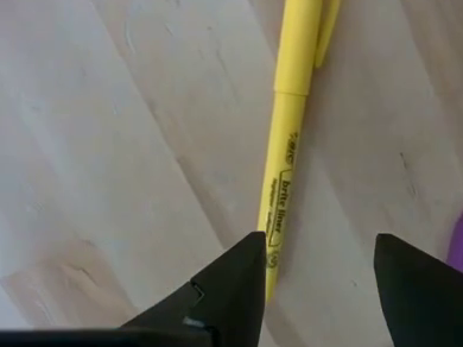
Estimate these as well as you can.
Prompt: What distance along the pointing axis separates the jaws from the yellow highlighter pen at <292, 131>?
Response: around 3.1 cm

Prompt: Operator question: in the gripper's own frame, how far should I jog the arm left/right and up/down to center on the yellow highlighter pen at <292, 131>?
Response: 0.8 cm to the left / 2.7 cm up

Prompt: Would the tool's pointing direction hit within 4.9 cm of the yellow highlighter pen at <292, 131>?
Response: yes

